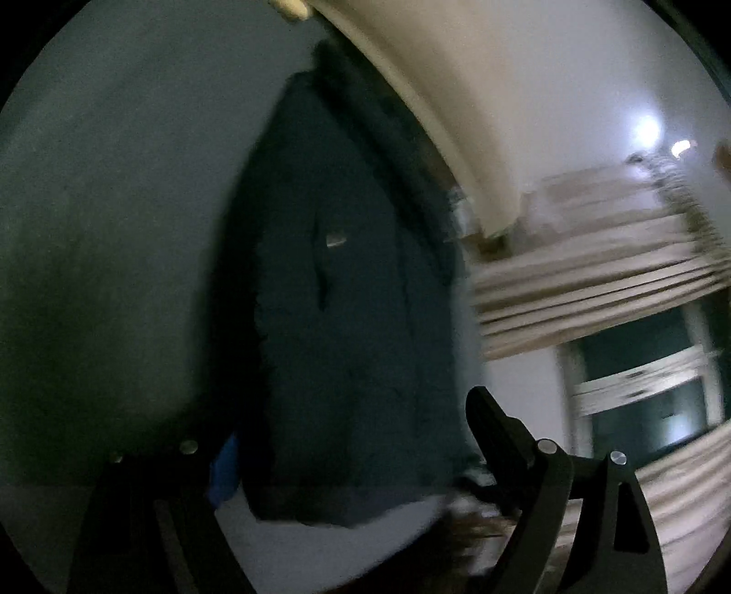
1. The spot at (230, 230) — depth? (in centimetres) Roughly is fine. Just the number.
13
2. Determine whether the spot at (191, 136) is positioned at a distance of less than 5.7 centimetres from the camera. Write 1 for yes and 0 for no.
0
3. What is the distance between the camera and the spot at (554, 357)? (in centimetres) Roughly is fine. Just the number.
129
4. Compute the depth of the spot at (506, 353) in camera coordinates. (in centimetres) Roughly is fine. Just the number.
137
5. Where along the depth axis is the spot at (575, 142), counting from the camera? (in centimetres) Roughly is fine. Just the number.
137
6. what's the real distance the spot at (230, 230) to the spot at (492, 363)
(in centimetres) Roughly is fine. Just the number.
159
